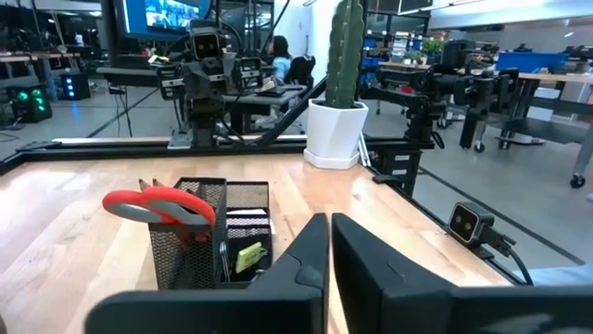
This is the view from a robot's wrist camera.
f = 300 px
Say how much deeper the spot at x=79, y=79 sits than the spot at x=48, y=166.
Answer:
Approximately 437.1 cm
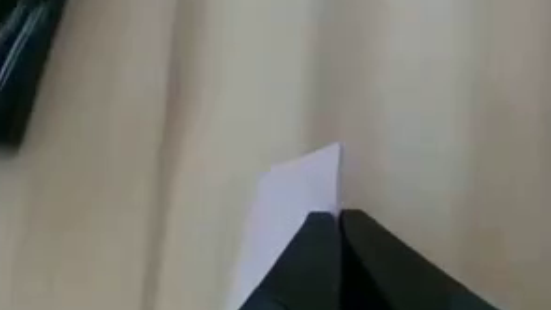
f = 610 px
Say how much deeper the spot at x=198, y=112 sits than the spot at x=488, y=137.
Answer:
Approximately 2.6 cm
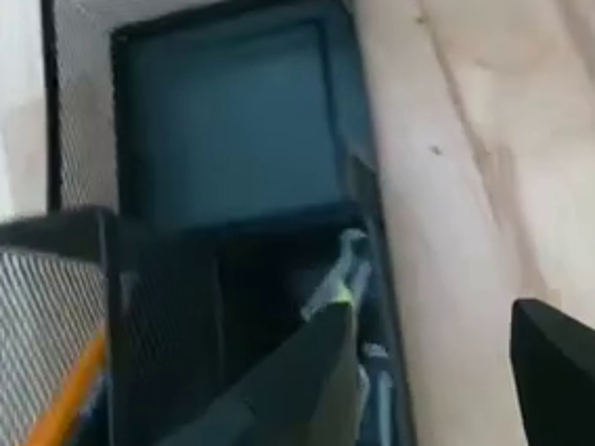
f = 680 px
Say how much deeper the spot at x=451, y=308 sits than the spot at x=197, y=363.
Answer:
Approximately 3.4 cm
